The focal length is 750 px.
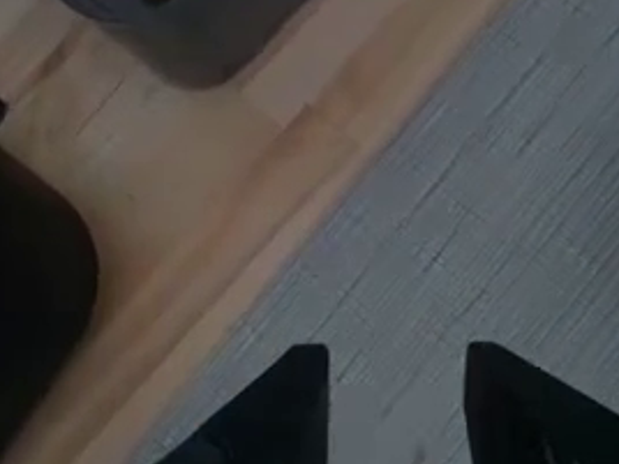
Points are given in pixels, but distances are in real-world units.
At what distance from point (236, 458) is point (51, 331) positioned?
201mm

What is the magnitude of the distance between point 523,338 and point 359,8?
139mm

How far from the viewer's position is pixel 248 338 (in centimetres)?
27.3

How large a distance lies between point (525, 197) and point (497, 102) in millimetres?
37

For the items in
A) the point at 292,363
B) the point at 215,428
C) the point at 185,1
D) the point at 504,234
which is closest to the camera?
the point at 215,428

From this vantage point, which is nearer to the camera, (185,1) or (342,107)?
(185,1)

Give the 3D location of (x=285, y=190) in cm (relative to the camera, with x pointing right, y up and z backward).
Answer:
(-0.9, 1.5, -28.0)

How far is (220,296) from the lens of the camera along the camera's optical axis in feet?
0.908

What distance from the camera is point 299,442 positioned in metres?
0.074

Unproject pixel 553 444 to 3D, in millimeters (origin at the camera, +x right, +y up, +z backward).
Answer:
(24, -21, -73)

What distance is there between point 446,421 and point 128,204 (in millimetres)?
142

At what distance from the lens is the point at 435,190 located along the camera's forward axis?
27.3 centimetres

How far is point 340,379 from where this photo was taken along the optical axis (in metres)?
0.267

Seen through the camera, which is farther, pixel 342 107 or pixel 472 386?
pixel 342 107

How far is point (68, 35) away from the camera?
11.81 inches

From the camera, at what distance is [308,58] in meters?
0.288

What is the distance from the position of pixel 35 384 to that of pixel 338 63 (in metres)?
0.160

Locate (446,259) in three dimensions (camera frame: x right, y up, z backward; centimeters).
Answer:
(5.0, -1.0, -26.9)

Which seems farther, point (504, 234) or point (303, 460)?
point (504, 234)

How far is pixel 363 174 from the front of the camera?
10.93 inches

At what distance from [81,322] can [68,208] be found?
0.137 feet

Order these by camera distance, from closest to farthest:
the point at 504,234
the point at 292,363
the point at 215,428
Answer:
the point at 215,428, the point at 292,363, the point at 504,234

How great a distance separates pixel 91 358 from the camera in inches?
10.98
